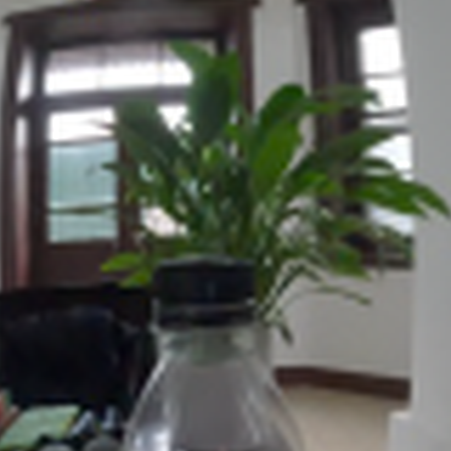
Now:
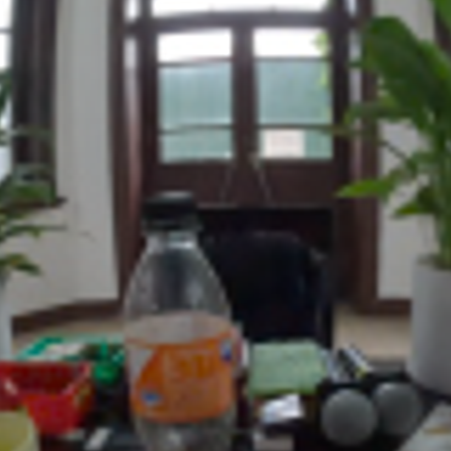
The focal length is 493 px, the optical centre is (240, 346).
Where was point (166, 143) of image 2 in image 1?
[53, 223]
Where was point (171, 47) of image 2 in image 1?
[62, 126]
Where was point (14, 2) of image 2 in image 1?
out of view
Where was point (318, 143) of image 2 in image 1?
hidden
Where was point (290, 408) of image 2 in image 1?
out of view
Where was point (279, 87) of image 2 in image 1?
hidden
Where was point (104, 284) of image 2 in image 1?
out of view
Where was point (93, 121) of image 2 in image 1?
out of view
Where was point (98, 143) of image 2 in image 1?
out of view
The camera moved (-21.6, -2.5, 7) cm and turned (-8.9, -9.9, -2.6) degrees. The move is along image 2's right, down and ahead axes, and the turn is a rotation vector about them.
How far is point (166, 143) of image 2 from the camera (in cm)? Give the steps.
In image 1: (53, 223)
Lens distortion: too large to triangulate
Depth by eye ~ 350.4 cm
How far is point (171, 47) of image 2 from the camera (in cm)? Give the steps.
In image 1: (62, 126)
Lens distortion: too large to triangulate
Depth by eye ~ 324.1 cm
